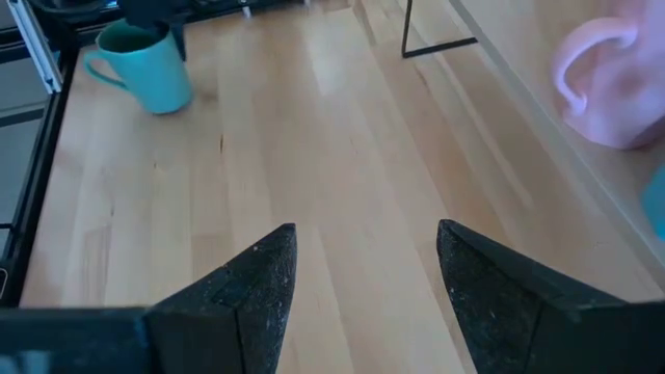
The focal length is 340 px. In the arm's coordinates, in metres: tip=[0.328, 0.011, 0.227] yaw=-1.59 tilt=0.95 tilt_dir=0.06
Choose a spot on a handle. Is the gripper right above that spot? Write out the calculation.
Handle: pixel (604, 29)
Where the gripper would land: (373, 350)
Error right in the image ~ 0.125 m
Error up in the image ~ 0.112 m
Image right, in the arm's axes = (cos(yaw), sin(yaw)) = (cos(-1.59), sin(-1.59)) = (-0.019, -1.000)
Image up, in the arm's axes = (-sin(yaw), cos(yaw)) = (1.000, -0.019)
Move = error right * image right + error up * image up = 0.125 * (-0.019, -1.000) + 0.112 * (1.000, -0.019) = (0.110, -0.127) m
New position = tip + move = (0.328, 0.011) + (0.110, -0.127) = (0.438, -0.116) m
Length of the move = sqrt(0.110**2 + (-0.127)**2) = 0.168 m
Lined up (within 0.02 m)? 0.168 >= 0.02, so no
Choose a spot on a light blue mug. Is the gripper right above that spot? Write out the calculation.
Light blue mug: pixel (141, 55)
Where the gripper would land: (373, 350)
Error right in the image ~ -0.249 m
Error up in the image ~ 0.300 m
Image right, in the arm's axes = (cos(yaw), sin(yaw)) = (cos(-1.59), sin(-1.59)) = (-0.019, -1.000)
Image up, in the arm's axes = (-sin(yaw), cos(yaw)) = (1.000, -0.019)
Move = error right * image right + error up * image up = -0.249 * (-0.019, -1.000) + 0.300 * (1.000, -0.019) = (0.305, 0.243) m
New position = tip + move = (0.328, 0.011) + (0.305, 0.243) = (0.633, 0.254) m
Length of the move = sqrt(0.305**2 + 0.243**2) = 0.390 m
Lined up (within 0.02 m)? 0.390 >= 0.02, so no
